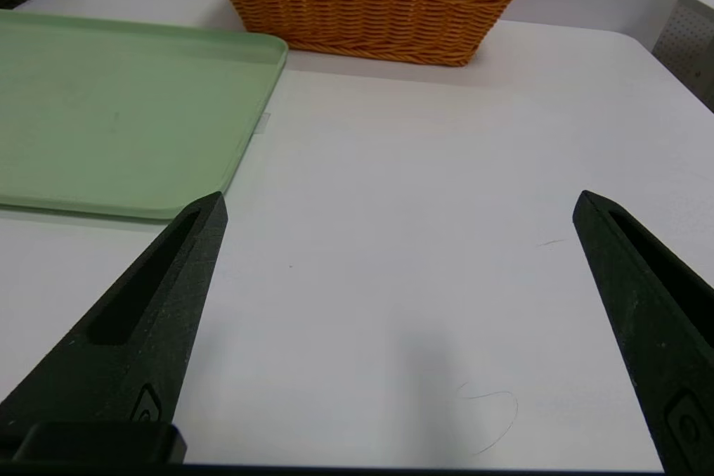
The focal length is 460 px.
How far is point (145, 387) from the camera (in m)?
0.073
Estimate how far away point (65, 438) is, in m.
0.055
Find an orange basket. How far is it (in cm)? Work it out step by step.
Location: (381, 14)
Edge pixels: (241, 17), (498, 17)
Size in the image = 498 - 241 = 257 px
Physical size: about 24.2 cm
Distance = focal length * physical size / size in the image = 460 * 24.2 / 257 = 43.3 cm
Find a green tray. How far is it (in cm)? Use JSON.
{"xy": [79, 114], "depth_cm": 33.4}
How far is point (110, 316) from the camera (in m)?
0.079
